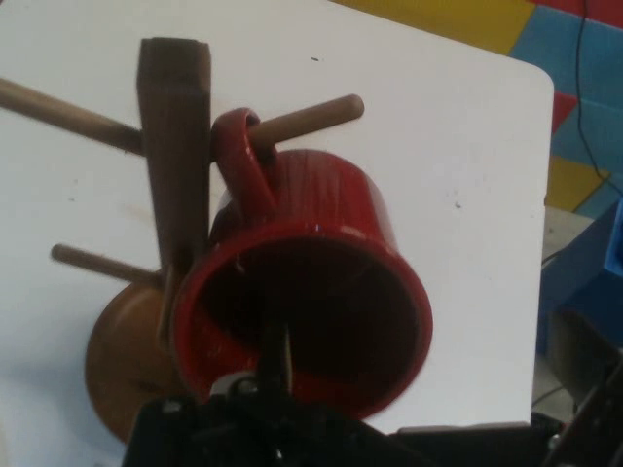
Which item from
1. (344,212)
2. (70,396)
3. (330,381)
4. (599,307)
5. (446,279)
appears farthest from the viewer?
(599,307)

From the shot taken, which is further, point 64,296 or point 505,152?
point 505,152

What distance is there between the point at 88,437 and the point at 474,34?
2.816ft

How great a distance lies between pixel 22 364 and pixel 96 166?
183mm

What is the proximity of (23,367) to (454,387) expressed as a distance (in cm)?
33.1

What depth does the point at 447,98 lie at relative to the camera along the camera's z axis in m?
0.644

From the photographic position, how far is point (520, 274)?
0.546 metres

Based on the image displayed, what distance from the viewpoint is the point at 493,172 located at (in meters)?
0.602

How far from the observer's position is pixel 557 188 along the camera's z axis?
1263 millimetres

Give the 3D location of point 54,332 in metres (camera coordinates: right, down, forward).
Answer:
(-0.196, 0.076, 0.453)

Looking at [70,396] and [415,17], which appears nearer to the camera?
[70,396]

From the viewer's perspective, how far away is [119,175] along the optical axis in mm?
529

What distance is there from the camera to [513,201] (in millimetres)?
587

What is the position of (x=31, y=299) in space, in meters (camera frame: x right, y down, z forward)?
(-0.218, 0.052, 0.463)

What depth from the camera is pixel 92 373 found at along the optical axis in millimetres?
426

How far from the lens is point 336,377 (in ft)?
0.884

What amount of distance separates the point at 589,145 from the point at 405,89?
2.156 ft

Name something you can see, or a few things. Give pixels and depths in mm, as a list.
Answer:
- red mug (321, 292): 306 mm
- wooden peg (307, 119): 213 mm
